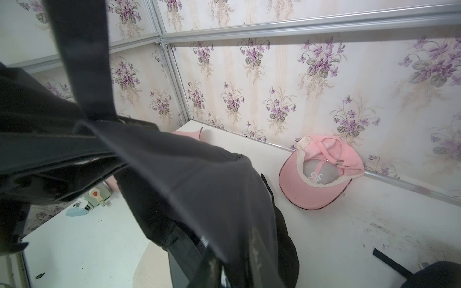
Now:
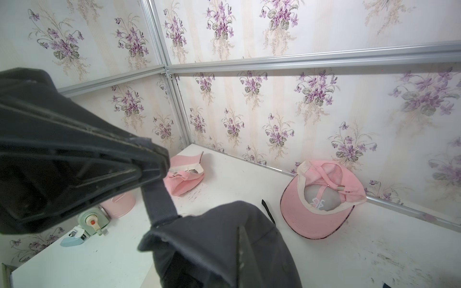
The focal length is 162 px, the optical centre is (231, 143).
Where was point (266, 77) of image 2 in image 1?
[268, 46]
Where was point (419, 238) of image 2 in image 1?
[412, 209]
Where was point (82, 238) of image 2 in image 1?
[86, 209]
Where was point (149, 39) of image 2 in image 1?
[141, 3]
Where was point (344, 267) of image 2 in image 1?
[338, 235]
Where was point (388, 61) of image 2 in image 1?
[403, 24]
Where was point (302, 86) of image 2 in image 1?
[306, 55]
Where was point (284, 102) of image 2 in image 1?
[286, 74]
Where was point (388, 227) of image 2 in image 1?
[383, 199]
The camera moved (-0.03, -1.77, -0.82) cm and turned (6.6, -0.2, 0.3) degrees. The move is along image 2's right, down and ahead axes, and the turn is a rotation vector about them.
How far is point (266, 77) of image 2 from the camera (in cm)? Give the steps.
Same point in image 1: (268, 46)
Lens distortion: small, but non-square pixels can throw off triangulation
Depth by eye ≈ 56.2 cm
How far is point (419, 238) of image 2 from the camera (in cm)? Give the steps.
Same point in image 1: (412, 209)
Lens distortion: small, but non-square pixels can throw off triangulation
Depth by eye ≈ 39.8 cm
